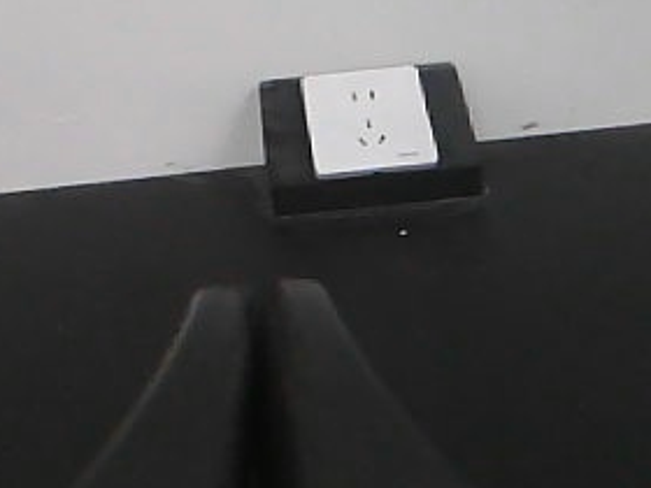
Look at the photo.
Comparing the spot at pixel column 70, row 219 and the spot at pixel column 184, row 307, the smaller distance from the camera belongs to the spot at pixel column 184, row 307.
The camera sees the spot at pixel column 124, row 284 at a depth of 28.1 inches.
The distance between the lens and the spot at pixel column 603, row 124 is 34.5 inches.
